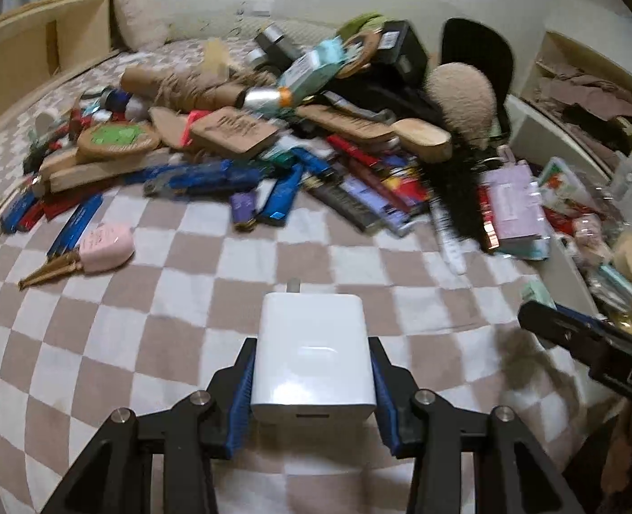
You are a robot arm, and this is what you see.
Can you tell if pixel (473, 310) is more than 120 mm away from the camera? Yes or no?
Yes
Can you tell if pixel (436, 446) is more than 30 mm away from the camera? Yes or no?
Yes
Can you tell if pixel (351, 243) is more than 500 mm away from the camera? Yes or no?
No
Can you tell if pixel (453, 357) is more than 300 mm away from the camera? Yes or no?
No
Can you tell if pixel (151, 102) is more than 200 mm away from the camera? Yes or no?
Yes
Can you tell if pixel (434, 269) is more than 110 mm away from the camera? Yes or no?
Yes
